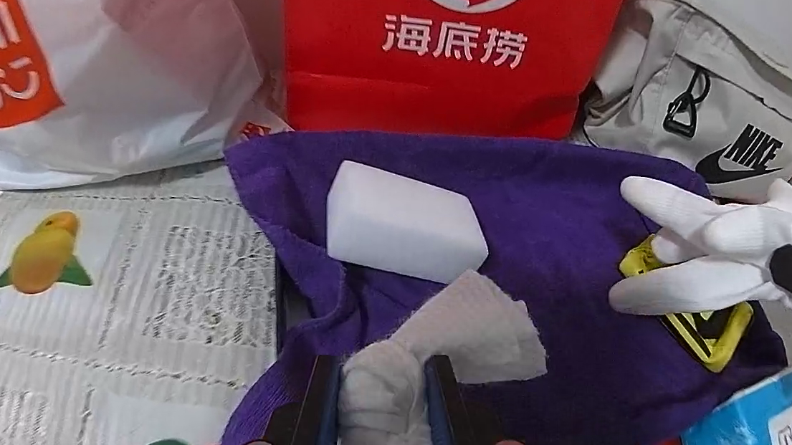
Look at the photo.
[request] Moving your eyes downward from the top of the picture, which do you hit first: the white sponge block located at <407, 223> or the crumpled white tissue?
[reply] the white sponge block
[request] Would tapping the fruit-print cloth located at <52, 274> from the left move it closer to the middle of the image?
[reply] yes
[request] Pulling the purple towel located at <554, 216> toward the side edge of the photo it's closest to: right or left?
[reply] right
